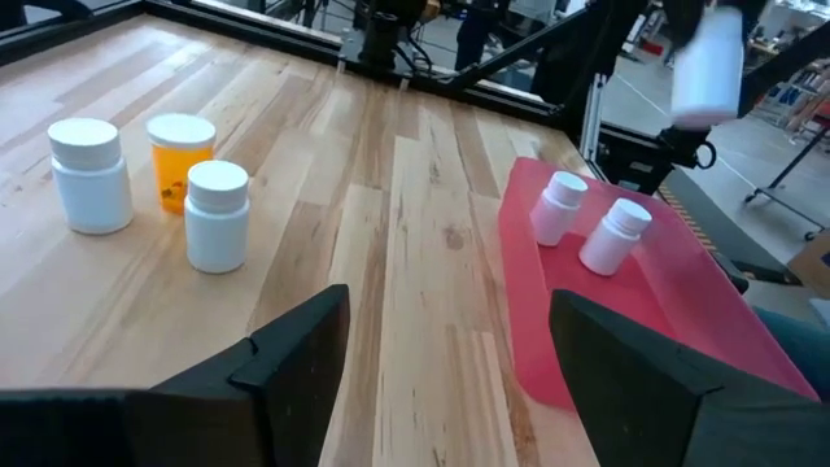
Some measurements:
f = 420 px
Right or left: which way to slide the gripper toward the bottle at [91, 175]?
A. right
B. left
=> B.
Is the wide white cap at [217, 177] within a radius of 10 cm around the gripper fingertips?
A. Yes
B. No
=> B.
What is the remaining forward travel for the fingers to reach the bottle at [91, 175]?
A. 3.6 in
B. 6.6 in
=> B.
